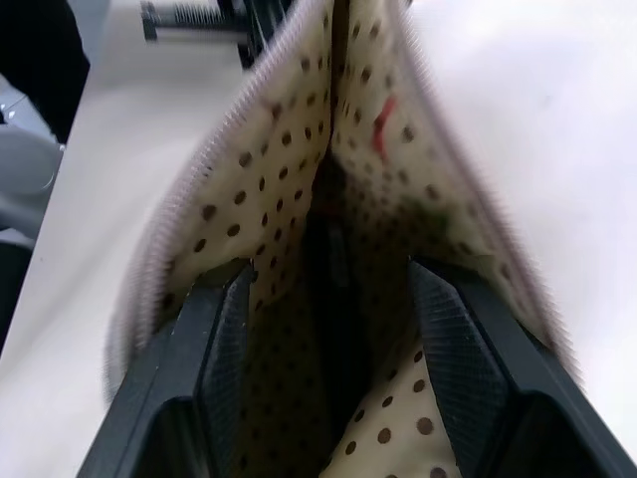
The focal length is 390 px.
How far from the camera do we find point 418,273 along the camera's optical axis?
0.291 ft

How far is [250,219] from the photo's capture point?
0.097 m

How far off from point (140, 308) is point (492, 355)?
6.1cm

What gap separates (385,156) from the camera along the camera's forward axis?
104mm

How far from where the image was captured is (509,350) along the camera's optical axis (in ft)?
0.203

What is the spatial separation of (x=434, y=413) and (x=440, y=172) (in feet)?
0.171

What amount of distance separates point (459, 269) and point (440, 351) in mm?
17

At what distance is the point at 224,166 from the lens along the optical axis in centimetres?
8.4

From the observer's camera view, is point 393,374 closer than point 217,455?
No

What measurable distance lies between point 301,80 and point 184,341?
6.2 cm

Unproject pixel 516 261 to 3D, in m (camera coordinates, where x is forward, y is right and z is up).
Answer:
(0.075, 0.039, -0.004)

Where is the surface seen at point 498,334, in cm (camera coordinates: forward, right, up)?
(6.4, 3.0, -1.6)

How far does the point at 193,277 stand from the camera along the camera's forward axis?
0.265ft

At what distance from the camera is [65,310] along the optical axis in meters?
0.172

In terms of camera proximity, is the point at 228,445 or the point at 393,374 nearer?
the point at 228,445

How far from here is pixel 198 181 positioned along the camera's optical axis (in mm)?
78

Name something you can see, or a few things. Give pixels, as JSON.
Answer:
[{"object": "dark marker", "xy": [333, 289]}]
